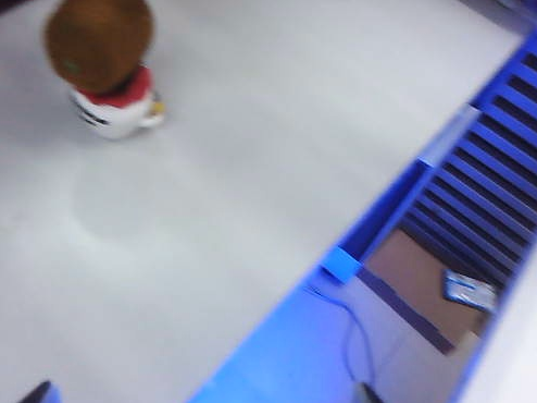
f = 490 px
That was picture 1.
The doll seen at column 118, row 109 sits 31.8 cm from the camera.
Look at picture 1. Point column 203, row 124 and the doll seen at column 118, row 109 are 8.0 cm apart.
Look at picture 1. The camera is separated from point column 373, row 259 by 120.4 cm.
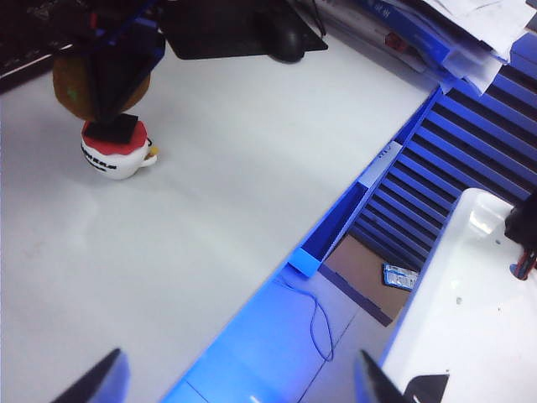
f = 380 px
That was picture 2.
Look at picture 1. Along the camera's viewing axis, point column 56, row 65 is 27.9 cm out.
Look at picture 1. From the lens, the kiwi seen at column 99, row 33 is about 26.5 cm away.
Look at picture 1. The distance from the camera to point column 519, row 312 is 34.3 cm.
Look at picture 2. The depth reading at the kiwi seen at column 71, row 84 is 25.8 cm.
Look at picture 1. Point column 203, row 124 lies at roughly 38.3 cm from the camera.
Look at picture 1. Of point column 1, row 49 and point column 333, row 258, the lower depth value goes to point column 1, row 49.
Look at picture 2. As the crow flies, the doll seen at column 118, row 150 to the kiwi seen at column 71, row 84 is 7.0 cm.
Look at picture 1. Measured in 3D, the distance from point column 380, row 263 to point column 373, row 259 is 2.3 cm.
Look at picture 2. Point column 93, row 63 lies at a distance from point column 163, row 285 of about 16.6 cm.
